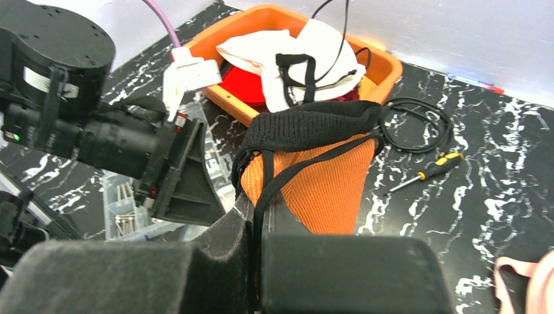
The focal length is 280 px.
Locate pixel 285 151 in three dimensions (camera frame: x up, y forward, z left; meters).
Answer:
(0.004, 0.121, -0.004)

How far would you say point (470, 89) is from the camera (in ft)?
2.02

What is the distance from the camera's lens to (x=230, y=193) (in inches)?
19.09

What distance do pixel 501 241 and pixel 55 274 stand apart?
549mm

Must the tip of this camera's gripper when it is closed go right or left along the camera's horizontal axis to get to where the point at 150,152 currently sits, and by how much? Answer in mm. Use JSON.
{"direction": "left", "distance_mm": 106}

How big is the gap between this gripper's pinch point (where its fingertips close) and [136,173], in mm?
164

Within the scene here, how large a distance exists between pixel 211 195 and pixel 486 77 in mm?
661

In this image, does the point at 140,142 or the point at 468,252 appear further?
the point at 468,252

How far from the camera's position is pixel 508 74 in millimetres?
595

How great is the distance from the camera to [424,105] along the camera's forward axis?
1.933 feet

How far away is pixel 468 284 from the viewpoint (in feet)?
1.29

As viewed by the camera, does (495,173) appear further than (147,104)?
Yes

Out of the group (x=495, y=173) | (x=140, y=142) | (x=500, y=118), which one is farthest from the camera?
(x=500, y=118)

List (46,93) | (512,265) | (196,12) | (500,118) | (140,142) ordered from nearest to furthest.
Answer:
1. (46,93)
2. (140,142)
3. (512,265)
4. (500,118)
5. (196,12)

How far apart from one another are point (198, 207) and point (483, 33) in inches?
25.48

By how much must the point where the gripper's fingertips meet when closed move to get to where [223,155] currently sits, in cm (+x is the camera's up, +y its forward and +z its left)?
(2.6, 39.5, 9.5)

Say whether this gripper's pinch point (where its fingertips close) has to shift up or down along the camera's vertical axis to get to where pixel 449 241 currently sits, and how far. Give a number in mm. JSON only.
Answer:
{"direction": "down", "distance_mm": 107}

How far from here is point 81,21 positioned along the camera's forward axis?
7.76 inches

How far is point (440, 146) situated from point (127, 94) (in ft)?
2.25

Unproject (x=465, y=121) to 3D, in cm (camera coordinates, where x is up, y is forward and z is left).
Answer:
(7.7, 56.4, -37.8)

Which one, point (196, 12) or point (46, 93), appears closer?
point (46, 93)

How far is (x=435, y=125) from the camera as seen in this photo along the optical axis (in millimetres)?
558

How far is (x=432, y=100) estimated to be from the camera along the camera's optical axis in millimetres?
601

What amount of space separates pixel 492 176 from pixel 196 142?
50.6cm

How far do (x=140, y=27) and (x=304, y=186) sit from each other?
795mm

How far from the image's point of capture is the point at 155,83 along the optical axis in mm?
678

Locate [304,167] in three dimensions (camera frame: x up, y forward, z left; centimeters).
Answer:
(-0.4, 13.3, -1.2)
